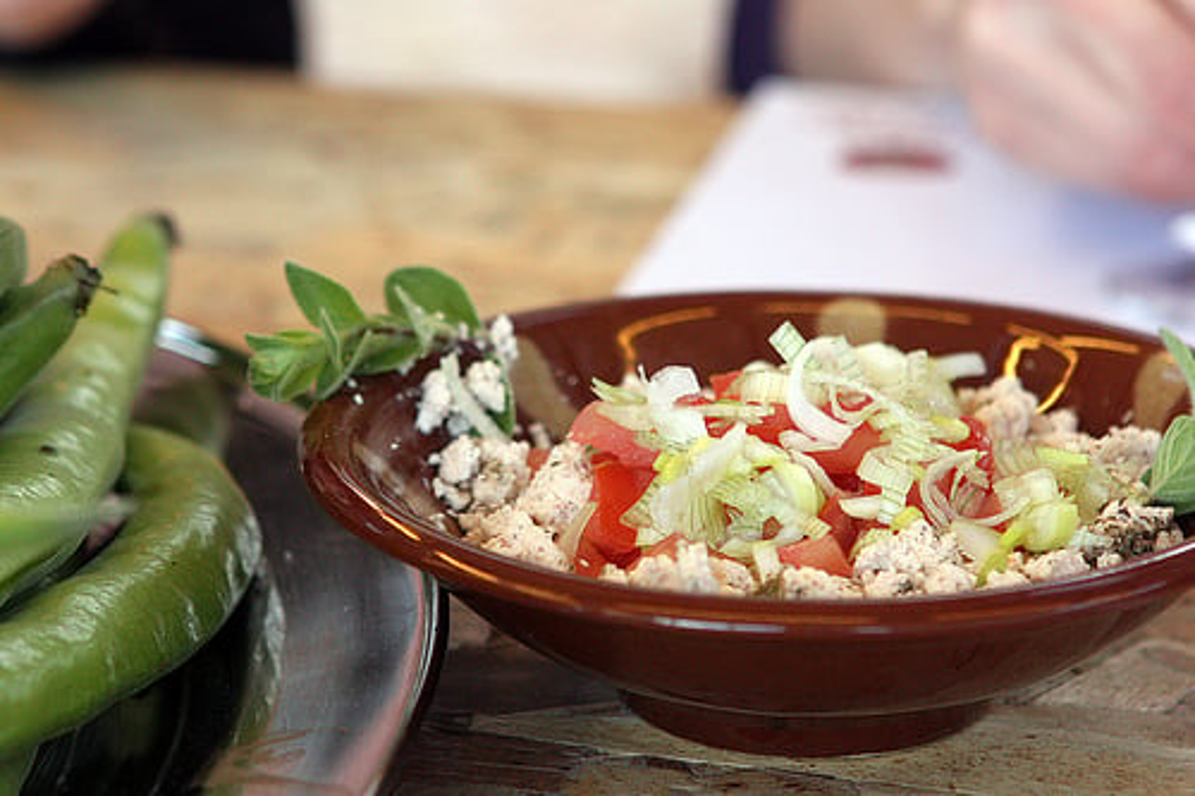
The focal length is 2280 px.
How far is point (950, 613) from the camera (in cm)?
34.5
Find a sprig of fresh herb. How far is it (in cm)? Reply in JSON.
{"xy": [359, 331], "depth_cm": 43.1}
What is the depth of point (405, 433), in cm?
42.1
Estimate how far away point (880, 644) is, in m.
0.347
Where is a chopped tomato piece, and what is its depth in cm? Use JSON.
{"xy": [615, 507], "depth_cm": 39.6}
